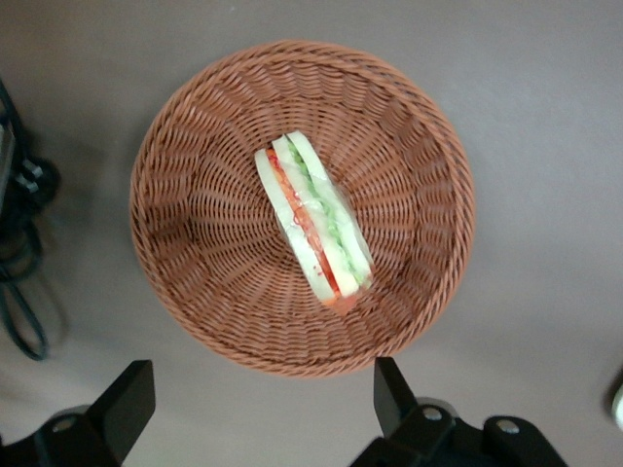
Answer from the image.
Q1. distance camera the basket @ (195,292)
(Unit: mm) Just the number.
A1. 367

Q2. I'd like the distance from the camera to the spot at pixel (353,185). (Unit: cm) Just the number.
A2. 34

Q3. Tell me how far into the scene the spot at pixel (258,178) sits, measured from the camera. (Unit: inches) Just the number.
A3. 14

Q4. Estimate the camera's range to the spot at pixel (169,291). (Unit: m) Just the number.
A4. 0.35

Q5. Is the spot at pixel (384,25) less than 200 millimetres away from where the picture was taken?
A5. No.

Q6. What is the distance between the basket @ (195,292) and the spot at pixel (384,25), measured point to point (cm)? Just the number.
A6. 30

